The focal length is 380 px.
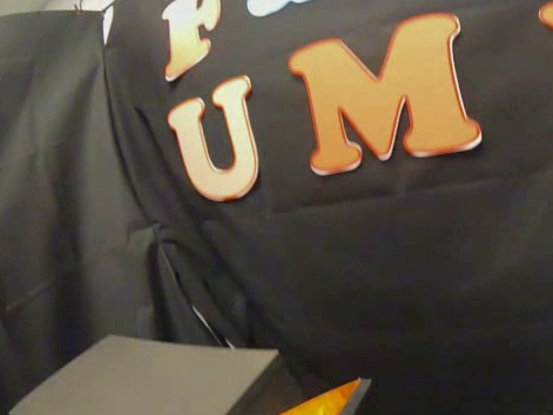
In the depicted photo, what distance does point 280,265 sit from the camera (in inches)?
42.28

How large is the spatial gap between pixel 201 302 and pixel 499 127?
111.0 cm

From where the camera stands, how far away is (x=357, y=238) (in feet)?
2.87

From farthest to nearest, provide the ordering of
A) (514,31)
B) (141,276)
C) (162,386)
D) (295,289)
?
(141,276)
(295,289)
(514,31)
(162,386)

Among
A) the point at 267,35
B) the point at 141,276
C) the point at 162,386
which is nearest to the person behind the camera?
the point at 162,386

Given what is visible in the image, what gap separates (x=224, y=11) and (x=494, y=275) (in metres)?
1.08

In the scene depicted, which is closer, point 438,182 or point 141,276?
point 438,182

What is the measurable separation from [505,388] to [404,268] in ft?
1.58

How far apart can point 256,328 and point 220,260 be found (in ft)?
1.03

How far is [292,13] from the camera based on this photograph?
2.813 feet

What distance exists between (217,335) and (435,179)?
3.266 ft

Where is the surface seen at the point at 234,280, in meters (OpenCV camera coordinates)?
(-0.157, 0.272, 1.306)

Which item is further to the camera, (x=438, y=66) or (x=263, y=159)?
(x=263, y=159)

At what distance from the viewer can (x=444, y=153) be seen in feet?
2.31

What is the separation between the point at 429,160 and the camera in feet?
2.39

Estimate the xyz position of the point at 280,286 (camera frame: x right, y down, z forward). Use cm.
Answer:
(0.2, 25.7, 111.7)

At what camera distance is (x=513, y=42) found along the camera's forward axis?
590mm

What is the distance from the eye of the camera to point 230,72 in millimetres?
986

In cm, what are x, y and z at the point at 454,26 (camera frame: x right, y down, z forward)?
(31.2, -43.3, 64.5)

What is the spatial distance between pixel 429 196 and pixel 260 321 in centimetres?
84.2

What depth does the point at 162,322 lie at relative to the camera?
3.998 ft

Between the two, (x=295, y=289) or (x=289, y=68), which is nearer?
(x=289, y=68)

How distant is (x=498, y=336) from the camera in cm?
74.6
